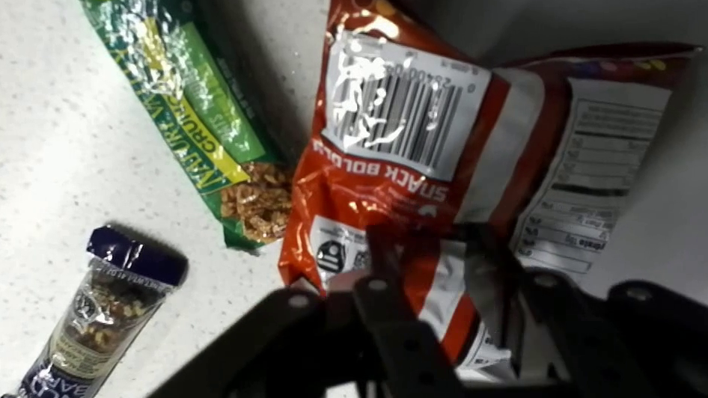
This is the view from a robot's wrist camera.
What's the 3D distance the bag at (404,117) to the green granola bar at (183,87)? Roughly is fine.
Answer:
About 9 centimetres.
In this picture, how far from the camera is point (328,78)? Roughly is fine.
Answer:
About 15 centimetres.
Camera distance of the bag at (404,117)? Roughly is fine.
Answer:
About 15 centimetres.
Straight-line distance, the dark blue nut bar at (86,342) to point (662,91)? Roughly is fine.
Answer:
About 27 centimetres.
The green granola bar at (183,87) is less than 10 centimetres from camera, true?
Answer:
No.
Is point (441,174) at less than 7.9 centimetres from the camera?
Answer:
No.
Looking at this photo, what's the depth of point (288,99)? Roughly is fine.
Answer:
About 22 centimetres.
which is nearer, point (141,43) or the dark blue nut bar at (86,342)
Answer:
Point (141,43).
